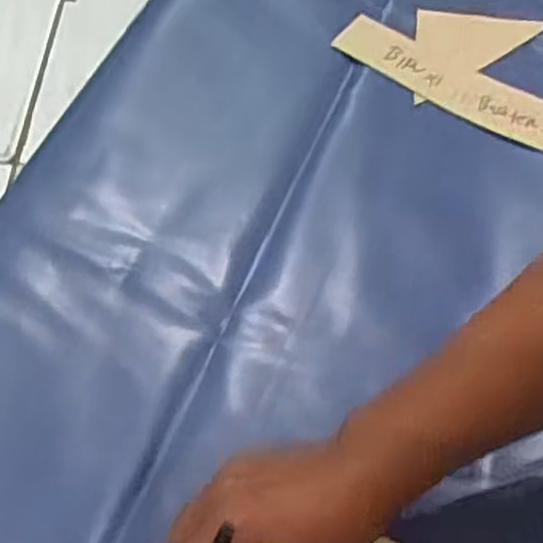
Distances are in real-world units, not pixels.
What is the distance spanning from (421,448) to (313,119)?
0.344 m

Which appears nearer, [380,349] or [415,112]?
[380,349]

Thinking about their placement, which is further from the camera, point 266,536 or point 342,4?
point 342,4

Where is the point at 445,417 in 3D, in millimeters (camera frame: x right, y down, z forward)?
(84, 71, 342)

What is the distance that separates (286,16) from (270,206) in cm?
20.8

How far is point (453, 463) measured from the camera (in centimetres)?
34.9

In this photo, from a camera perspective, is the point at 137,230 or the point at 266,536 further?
the point at 137,230

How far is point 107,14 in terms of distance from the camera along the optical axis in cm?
74.8

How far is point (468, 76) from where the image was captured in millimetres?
648

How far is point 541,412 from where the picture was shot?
1.112 feet

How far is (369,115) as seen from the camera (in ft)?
2.031

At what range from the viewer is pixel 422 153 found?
0.600 metres

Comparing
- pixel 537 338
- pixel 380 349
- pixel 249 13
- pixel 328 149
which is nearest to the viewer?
pixel 537 338

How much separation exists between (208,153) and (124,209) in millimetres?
89

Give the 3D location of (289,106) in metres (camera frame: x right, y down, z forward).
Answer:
(0.015, -0.141, 0.615)

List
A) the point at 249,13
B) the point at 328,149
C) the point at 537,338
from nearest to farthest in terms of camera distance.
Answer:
the point at 537,338 → the point at 328,149 → the point at 249,13

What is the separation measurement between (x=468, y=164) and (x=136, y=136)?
27.1 cm

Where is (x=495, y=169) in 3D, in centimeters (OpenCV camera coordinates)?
(18.4, -8.3, 59.2)

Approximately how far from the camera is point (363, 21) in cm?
66.7

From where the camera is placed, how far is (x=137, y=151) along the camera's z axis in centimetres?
55.7

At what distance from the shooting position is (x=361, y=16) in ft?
2.199

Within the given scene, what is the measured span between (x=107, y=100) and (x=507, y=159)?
0.331m

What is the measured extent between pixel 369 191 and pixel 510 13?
26.6 cm
